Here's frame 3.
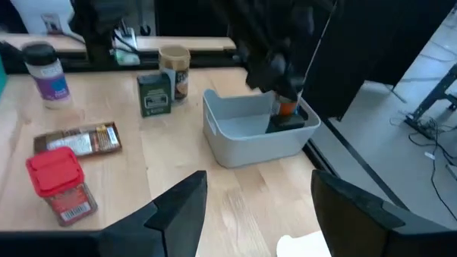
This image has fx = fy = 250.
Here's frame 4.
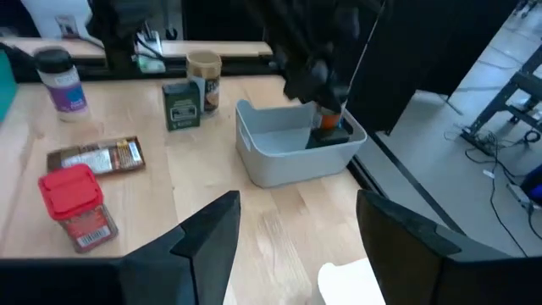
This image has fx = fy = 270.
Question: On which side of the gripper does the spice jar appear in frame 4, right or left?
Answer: left

